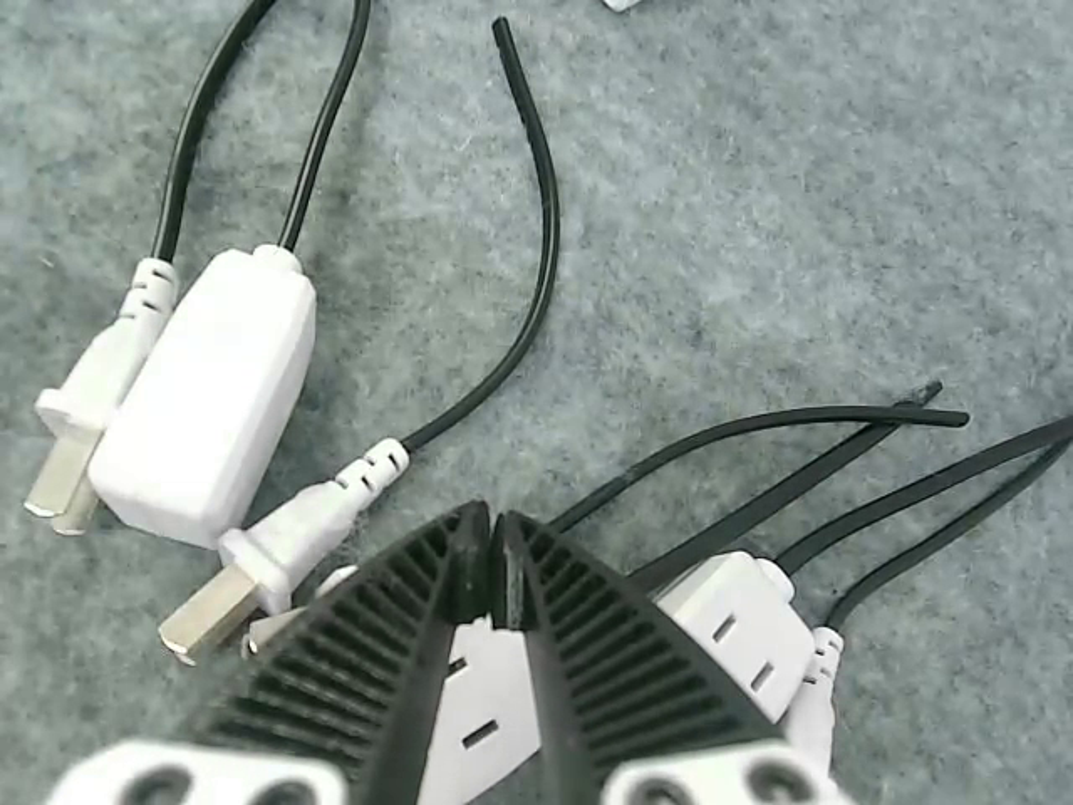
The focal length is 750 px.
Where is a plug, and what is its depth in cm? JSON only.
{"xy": [76, 410], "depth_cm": 12.8}
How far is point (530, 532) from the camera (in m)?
0.123
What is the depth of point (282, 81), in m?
0.179
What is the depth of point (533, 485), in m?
0.167
